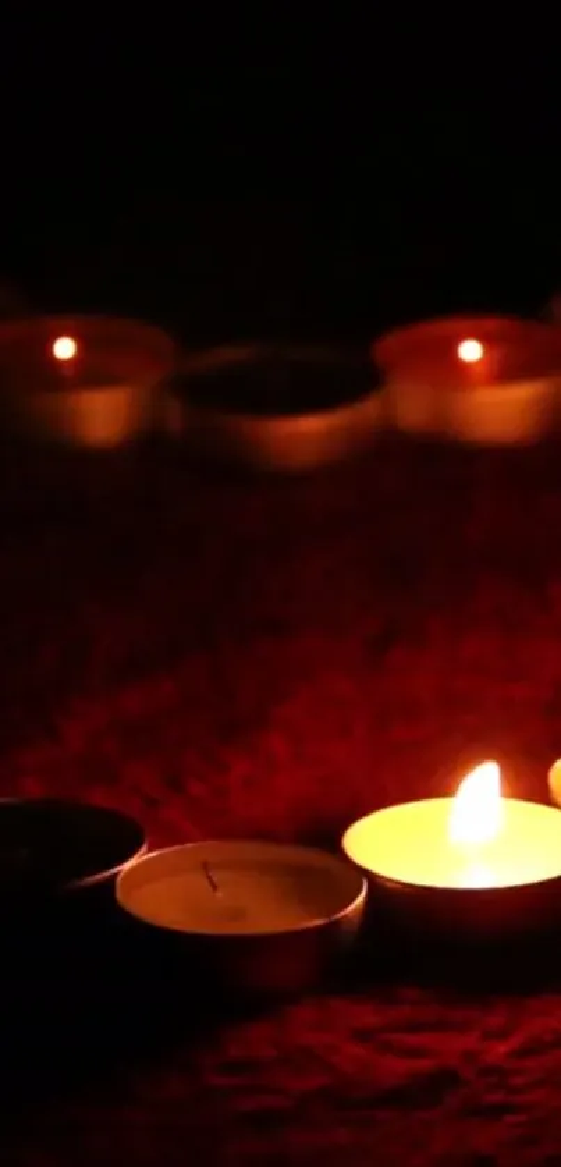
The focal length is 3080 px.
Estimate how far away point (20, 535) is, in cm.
63.3
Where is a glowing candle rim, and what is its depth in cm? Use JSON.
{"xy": [252, 858], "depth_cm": 49.1}
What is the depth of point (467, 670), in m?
0.572
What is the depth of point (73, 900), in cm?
45.9
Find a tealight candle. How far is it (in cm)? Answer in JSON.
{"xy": [248, 908], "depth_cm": 48.0}
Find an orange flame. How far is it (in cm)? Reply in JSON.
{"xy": [478, 807], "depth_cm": 49.1}
